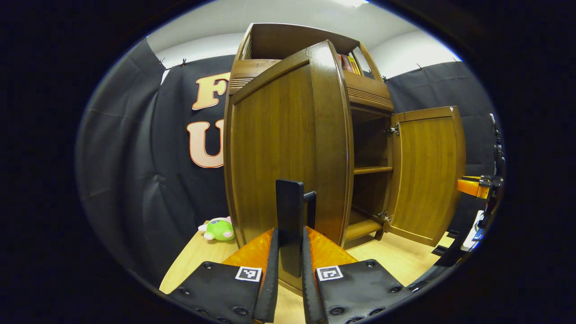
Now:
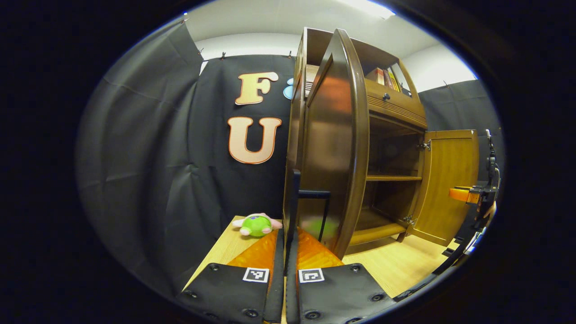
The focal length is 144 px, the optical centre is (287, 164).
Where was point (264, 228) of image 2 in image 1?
[225, 232]
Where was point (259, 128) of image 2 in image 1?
[216, 131]
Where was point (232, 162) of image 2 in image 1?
[195, 168]
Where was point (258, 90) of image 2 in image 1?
[214, 92]
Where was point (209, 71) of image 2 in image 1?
[170, 79]
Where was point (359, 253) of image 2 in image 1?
hidden
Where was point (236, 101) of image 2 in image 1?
[193, 107]
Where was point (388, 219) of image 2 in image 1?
[364, 215]
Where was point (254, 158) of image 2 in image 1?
[214, 162]
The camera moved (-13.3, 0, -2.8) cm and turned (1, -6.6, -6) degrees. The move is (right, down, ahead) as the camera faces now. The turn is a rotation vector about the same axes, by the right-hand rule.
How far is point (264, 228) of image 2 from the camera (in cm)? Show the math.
Same point in image 1: (225, 232)
Lens distortion: too large to triangulate
Depth by eye ~ 55.0 cm
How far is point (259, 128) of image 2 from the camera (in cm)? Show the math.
Same point in image 1: (216, 131)
Lens distortion: too large to triangulate
Depth by eye ~ 78.8 cm
